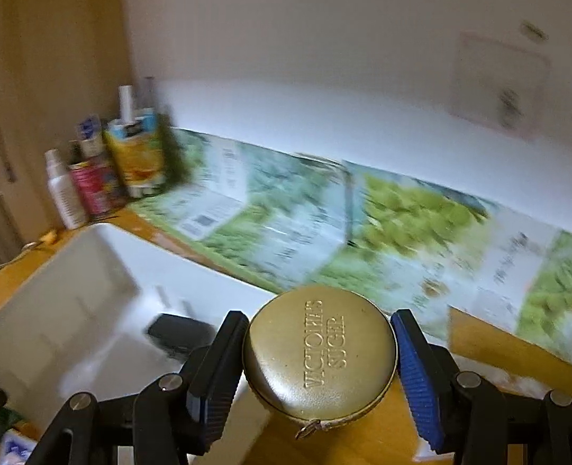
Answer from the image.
3D dist pixel (248, 344) to pixel (465, 57) (m) ... 0.241
farther from viewpoint pixel (338, 312) vs pixel (447, 316) ... pixel (447, 316)
depth to pixel (248, 344) (m) ... 0.103
pixel (465, 57) or pixel (421, 289) farther away ... pixel (421, 289)
pixel (391, 11) distance to camera (m) ... 0.209
dist pixel (447, 316) to pixel (391, 11) (m) ... 0.276
